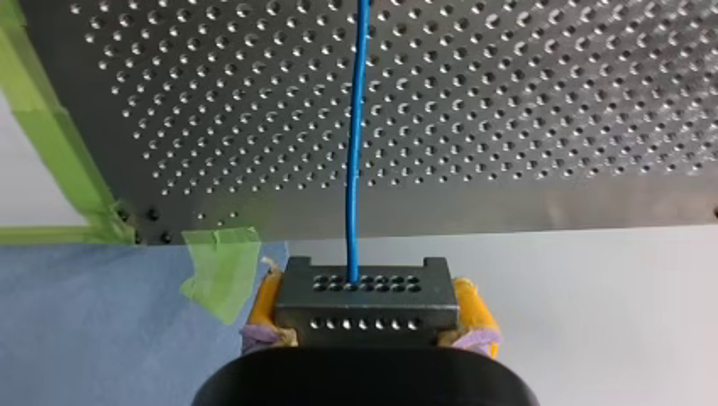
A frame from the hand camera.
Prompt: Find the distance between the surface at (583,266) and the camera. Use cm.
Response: 57.0 centimetres.

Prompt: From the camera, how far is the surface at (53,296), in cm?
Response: 58.7 centimetres.

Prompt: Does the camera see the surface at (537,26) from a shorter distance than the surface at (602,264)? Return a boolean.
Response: True

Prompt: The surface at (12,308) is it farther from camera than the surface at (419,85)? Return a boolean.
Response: True

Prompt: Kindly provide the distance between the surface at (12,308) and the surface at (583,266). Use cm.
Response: 65.3 centimetres.

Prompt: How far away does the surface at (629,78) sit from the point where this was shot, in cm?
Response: 35.8 centimetres.

